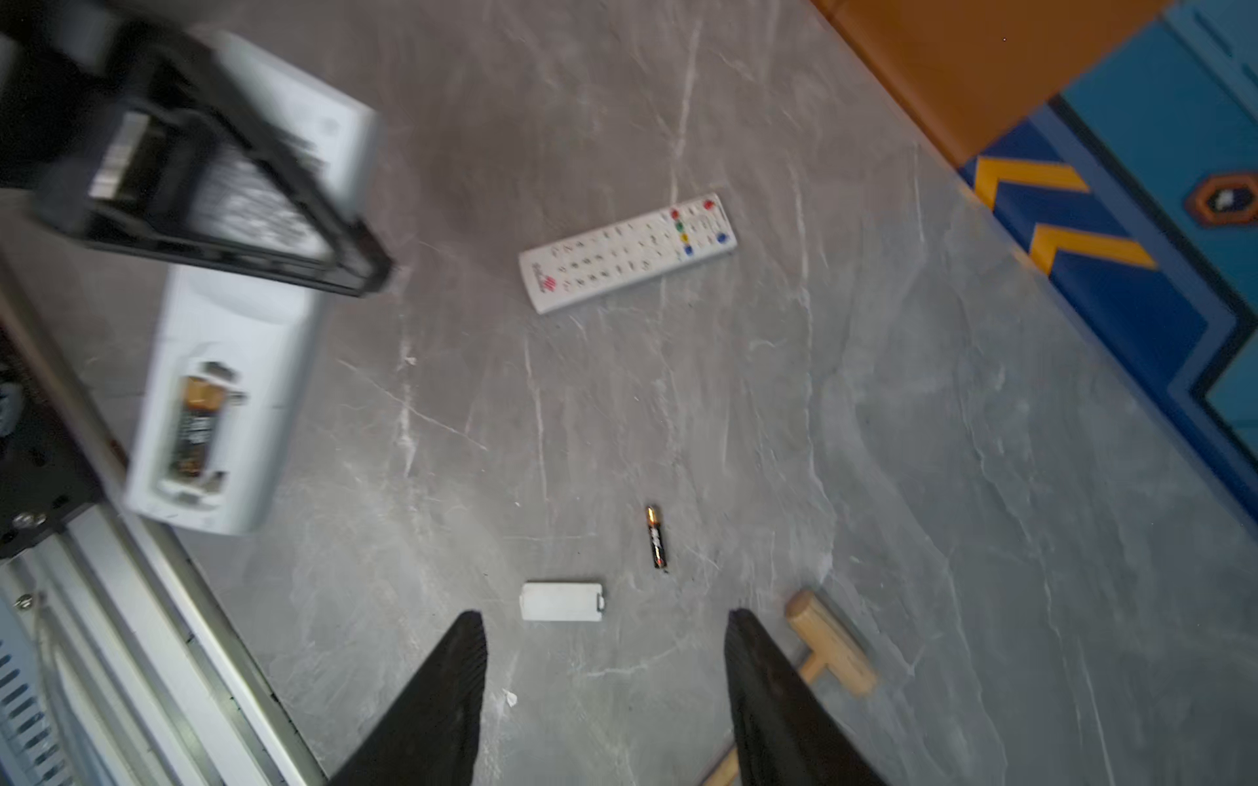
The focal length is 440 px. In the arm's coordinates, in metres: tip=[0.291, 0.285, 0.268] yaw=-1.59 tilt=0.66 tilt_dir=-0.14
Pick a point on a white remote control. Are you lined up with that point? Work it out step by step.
White remote control: at (578, 268)
Where the gripper would land if lowered vertically: (581, 516)
Gap right in the image ≈ -0.005 m
Gap up in the image ≈ 0.183 m
Image right, in the arm's axes = (cos(yaw), sin(yaw)) = (cos(-1.59), sin(-1.59)) = (-0.019, -1.000)
Image up, in the arm's axes = (-sin(yaw), cos(yaw)) = (1.000, -0.019)
Move = gap right * image right + gap up * image up = -0.005 * (-0.019, -1.000) + 0.183 * (1.000, -0.019) = (0.183, 0.002) m
Goal = tip + move = (0.291, 0.285) + (0.183, 0.002) = (0.474, 0.287) m
Distance to move = sqrt(0.183^2 + 0.002^2) = 0.183 m
Lined up (within 0.02 m)? 0.183 >= 0.02, so no
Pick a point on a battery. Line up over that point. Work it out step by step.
Battery: at (203, 394)
Where the gripper would land if lowered vertically: (581, 516)
Gap right in the image ≈ -0.152 m
Gap up in the image ≈ 0.061 m
Image right, in the arm's axes = (cos(yaw), sin(yaw)) = (cos(-1.59), sin(-1.59)) = (-0.019, -1.000)
Image up, in the arm's axes = (-sin(yaw), cos(yaw)) = (1.000, -0.019)
Move = gap right * image right + gap up * image up = -0.152 * (-0.019, -1.000) + 0.061 * (1.000, -0.019) = (0.064, 0.151) m
Goal = tip + move = (0.291, 0.285) + (0.064, 0.151) = (0.355, 0.436) m
Distance to move = sqrt(0.064^2 + 0.151^2) = 0.164 m
Lined up before moving (within 0.02 m)? 0.164 >= 0.02, so no
